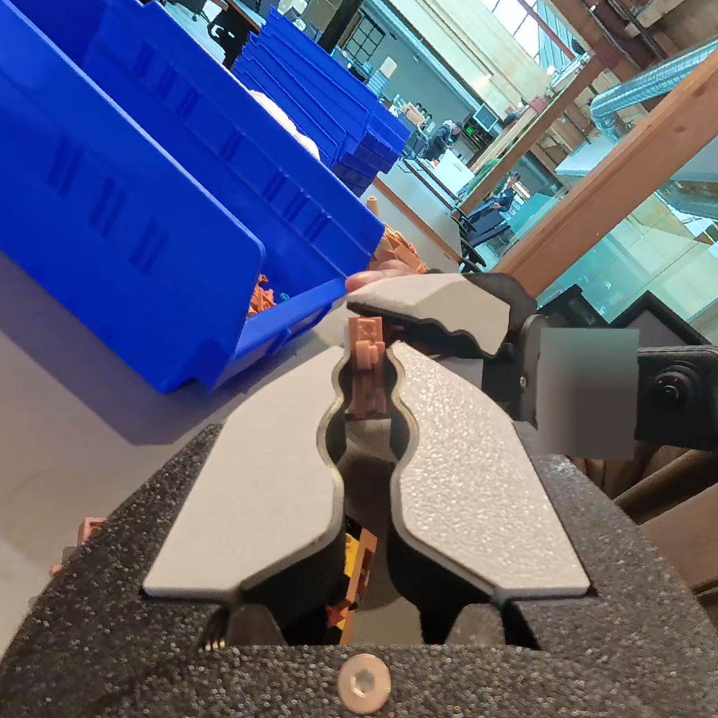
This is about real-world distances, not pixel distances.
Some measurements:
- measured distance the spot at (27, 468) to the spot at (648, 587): 7 inches
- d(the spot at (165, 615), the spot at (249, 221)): 14 inches
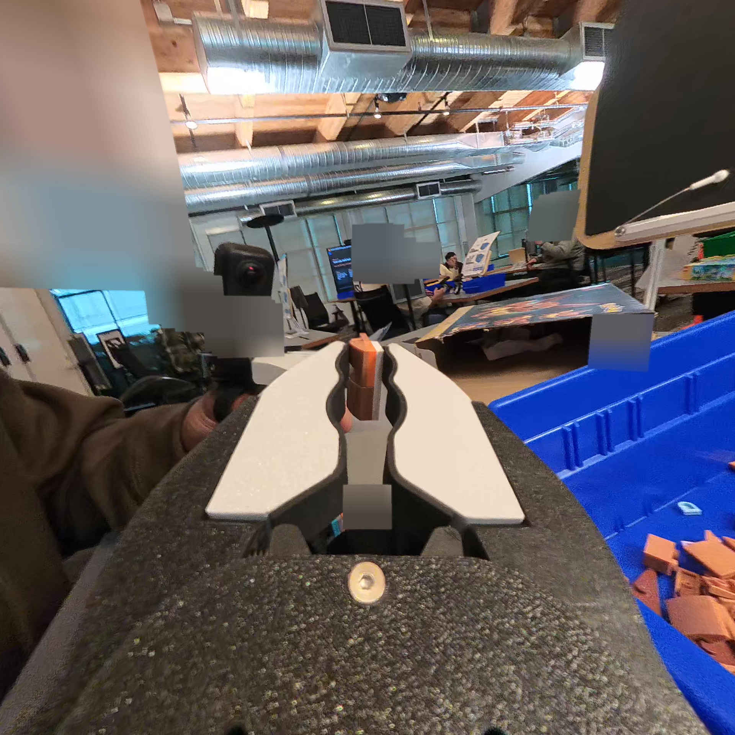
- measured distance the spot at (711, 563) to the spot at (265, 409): 8 inches
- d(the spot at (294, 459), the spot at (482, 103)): 250 inches
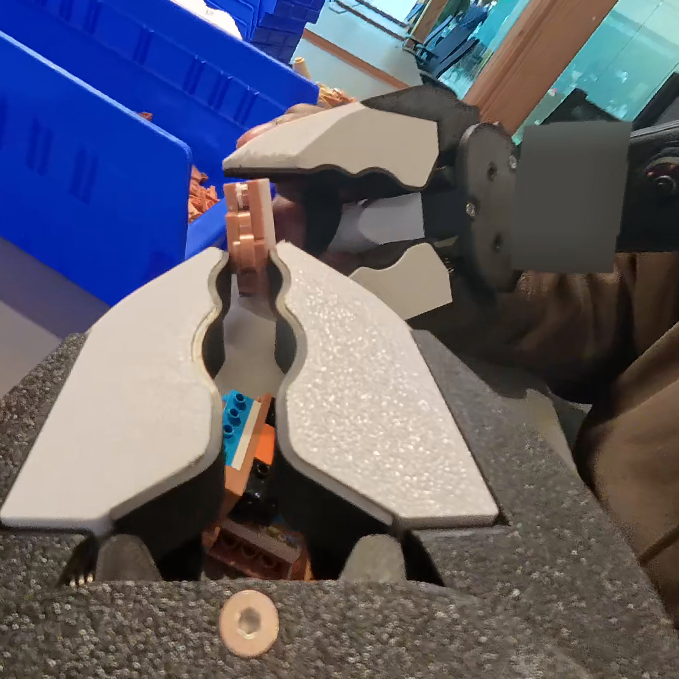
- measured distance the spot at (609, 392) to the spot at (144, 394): 15 inches
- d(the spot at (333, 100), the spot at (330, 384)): 13 inches
